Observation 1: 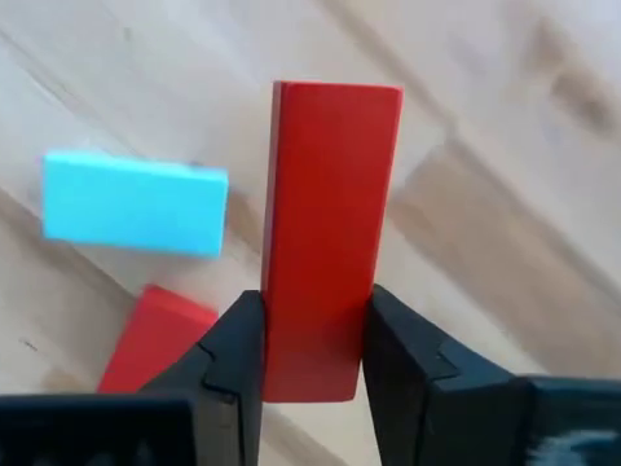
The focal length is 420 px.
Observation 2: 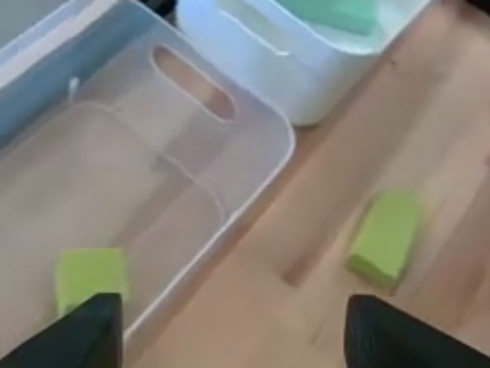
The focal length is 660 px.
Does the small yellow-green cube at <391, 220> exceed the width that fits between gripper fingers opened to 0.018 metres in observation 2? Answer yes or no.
Yes.
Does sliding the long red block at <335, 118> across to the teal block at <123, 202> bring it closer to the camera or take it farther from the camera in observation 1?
farther
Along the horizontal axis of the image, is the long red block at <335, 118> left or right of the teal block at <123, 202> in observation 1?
right
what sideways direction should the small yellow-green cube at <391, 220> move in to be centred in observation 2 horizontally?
left
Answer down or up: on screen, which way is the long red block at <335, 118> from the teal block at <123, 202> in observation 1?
up
